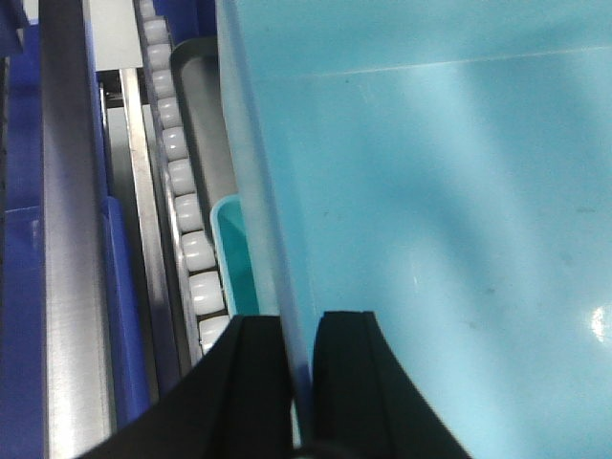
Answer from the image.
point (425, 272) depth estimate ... 22 cm
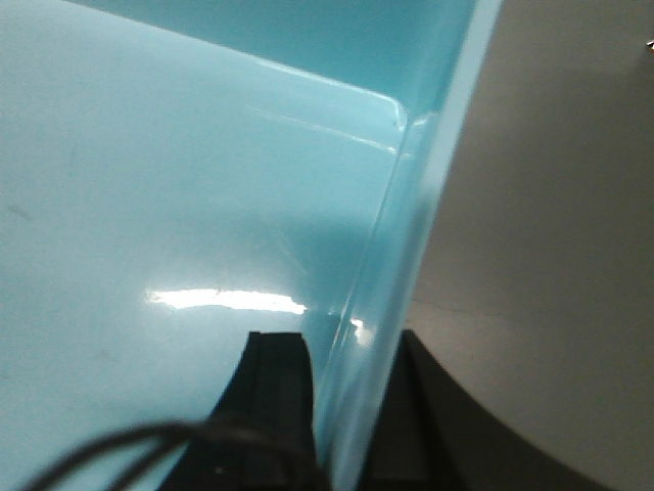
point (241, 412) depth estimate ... 8 cm
